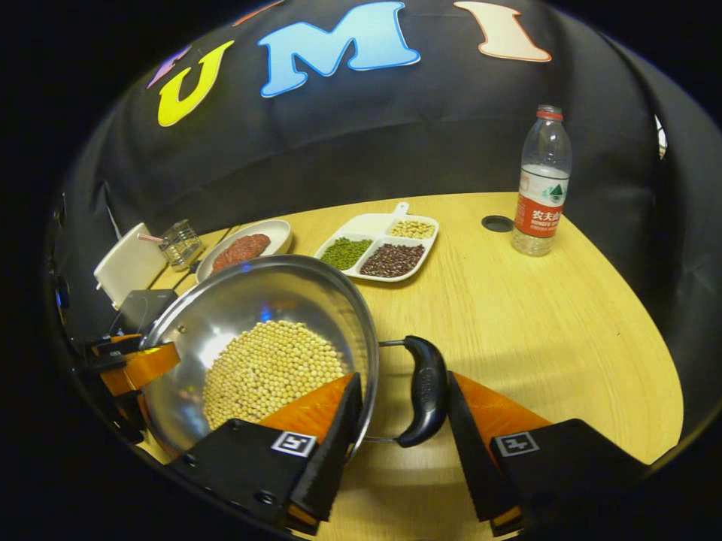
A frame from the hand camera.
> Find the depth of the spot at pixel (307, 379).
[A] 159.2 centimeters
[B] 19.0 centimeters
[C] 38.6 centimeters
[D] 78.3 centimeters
[B] 19.0 centimeters
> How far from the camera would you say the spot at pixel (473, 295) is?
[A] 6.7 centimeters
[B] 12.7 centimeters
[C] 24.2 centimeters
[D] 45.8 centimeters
[C] 24.2 centimeters
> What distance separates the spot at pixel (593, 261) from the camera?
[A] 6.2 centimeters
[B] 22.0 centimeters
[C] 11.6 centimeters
[B] 22.0 centimeters
